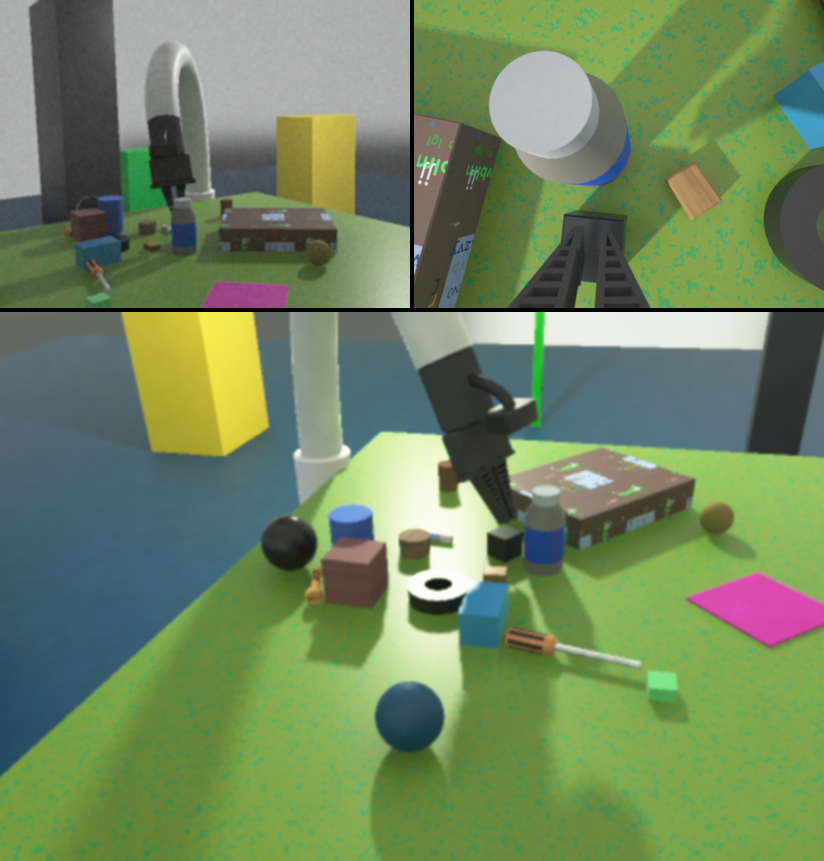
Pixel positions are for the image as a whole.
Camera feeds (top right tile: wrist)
The actual distance between the block located at x=693, y=191 and the bottle located at x=561, y=120 is close to 10.1 cm.
The picture puts the point at x=673, y=13 at a depth of 18.0 cm.
The vector from the point at x=642, y=170 to the point at x=761, y=269 has a length of 8.7 cm.
From the viewpoint of this photo, the bottle located at x=561, y=120 is 7.5 cm away.
From the point at x=776, y=82 to the point at x=709, y=133 it is 5.3 cm.
The real-world distance between the point at x=526, y=47 and the point at x=459, y=305 is approximately 17.0 cm.
The z-distance from the camera to the point at x=776, y=82 is 16.8 cm.
